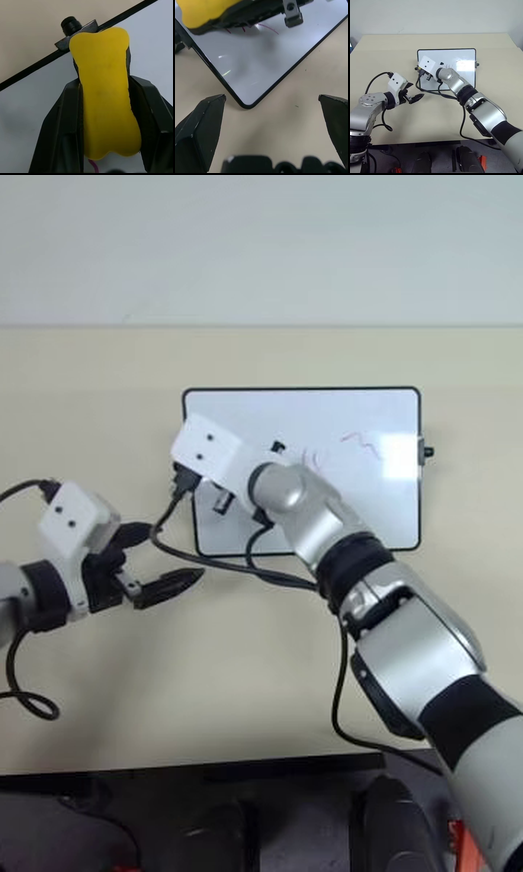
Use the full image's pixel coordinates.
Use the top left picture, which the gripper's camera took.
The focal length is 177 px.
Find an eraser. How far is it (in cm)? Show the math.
Location: (105, 100)
Opposite edges: (97, 32), (113, 151)
Apparent span = √((113 − 97)² + (151 − 32)²) = 120 px
True span ≈ 5.8 cm
Depth = focal length × true span ÷ apparent span = 177 × 5.8 ÷ 120 = 8.6 cm
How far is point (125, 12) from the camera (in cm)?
12.7
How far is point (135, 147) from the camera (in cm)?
7.3
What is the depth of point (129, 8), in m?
0.13
